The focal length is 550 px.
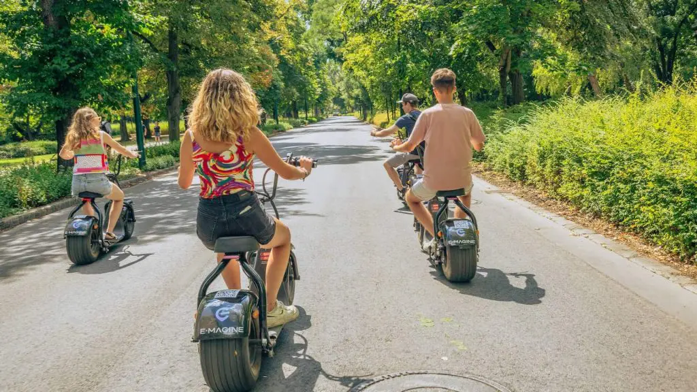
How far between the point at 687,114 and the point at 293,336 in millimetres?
5931

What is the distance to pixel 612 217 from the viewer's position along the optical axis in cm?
696

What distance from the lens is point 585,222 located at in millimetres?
7531

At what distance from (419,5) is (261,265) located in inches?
770

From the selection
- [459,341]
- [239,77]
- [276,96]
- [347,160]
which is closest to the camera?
[239,77]

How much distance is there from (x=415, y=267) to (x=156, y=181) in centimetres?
1124

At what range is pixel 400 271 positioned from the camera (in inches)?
221

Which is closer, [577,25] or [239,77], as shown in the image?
[239,77]

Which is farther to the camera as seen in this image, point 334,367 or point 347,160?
point 347,160

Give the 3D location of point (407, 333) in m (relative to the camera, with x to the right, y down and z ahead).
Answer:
(0.43, 1.00, 3.98)

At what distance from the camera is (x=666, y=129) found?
6.81 meters

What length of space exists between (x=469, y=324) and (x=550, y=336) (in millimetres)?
580

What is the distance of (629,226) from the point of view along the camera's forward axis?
6633 mm

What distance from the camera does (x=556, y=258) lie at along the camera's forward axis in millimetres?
5988

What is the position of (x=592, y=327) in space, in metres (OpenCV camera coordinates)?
(1.80, 0.97, 4.02)

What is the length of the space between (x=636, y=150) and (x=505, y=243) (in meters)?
1.89

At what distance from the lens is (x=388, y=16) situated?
78.0 ft

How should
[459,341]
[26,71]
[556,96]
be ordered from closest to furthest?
[459,341]
[26,71]
[556,96]

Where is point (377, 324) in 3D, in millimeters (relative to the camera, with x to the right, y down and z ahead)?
(220, 983, 4156)

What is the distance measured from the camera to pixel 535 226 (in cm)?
769

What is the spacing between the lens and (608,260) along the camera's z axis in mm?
5766

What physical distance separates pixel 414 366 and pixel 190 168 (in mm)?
1841

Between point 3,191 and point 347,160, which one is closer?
point 3,191
